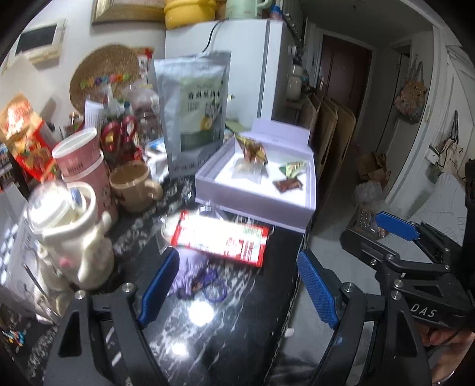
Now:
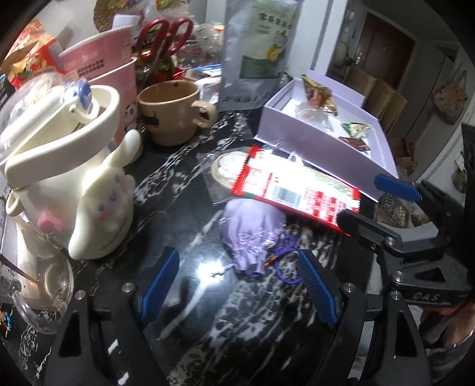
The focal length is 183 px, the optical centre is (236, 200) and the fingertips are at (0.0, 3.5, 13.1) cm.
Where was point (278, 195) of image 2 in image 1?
[199, 243]
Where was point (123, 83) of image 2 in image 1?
[98, 176]
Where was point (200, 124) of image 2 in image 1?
[152, 197]
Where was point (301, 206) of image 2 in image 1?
[216, 249]
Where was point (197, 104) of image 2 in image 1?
[148, 184]
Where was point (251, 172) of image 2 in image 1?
[181, 230]
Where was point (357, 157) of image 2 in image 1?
[271, 202]
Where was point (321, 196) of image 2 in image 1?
[231, 241]
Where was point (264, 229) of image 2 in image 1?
[187, 266]
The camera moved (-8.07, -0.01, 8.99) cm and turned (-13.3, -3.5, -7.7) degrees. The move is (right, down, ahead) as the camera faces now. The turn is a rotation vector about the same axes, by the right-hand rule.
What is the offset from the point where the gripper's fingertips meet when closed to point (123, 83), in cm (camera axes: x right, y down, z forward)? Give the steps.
In image 1: (98, 176)
Lens distortion: too large to triangulate
Depth ≈ 12.8 cm
Right of the camera ≈ -11.4 cm
Down from the camera ≈ -11.8 cm
From the fingertips = (right, down, depth) - fingertips = (-11.4, -11.8, 12.8) - (0.0, 3.5, 13.1) = (-11.4, -15.3, -0.3) cm
Would the fingertips close on that exact spot? no
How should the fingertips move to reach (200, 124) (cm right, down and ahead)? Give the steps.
In image 1: (152, 197)
Lens distortion: too large to triangulate
Depth ≈ 21.8 cm
Right of the camera ≈ -4.7 cm
Down from the camera ≈ -9.9 cm
From the fingertips = (right, down, depth) - fingertips = (-4.7, -9.9, 21.8) - (0.0, 3.5, 13.1) = (-4.7, -13.4, 8.7) cm
Would the fingertips close on that exact spot? no
